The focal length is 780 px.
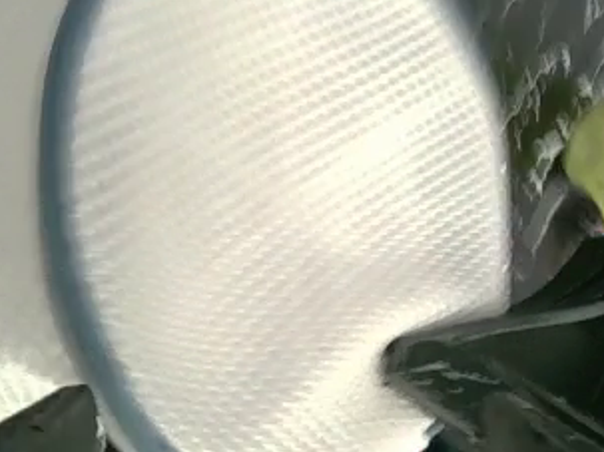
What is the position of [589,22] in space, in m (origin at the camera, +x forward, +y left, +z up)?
(0.503, -0.181, 0.127)

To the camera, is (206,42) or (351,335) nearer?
(206,42)

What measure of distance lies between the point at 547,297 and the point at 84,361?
6.85 inches

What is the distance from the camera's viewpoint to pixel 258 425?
18.6 cm

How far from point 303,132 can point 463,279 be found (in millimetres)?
73

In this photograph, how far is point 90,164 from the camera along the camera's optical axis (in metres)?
0.163

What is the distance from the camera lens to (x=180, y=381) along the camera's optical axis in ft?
0.566

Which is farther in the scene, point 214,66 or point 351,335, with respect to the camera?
point 351,335

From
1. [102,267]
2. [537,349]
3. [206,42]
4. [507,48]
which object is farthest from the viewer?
[507,48]

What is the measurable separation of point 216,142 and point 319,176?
33 millimetres

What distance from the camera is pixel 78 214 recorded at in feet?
0.526

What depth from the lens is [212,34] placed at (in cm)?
18.6

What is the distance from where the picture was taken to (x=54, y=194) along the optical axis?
0.523 ft

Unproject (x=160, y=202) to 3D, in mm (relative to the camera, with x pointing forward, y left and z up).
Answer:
(173, 31, 5)

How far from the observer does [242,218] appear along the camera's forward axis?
0.620ft

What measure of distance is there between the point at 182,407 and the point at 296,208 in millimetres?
59

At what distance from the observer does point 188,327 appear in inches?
6.92

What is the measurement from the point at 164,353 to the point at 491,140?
0.431 ft

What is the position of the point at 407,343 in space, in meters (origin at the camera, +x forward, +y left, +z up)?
(0.221, -0.030, -0.034)

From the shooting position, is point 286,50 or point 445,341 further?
point 445,341

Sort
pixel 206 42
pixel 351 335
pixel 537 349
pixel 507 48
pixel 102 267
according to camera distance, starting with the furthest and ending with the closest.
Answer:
pixel 507 48 > pixel 537 349 > pixel 351 335 > pixel 206 42 > pixel 102 267

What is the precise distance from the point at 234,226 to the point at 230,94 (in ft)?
0.102

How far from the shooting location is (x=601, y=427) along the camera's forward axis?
24.0 centimetres
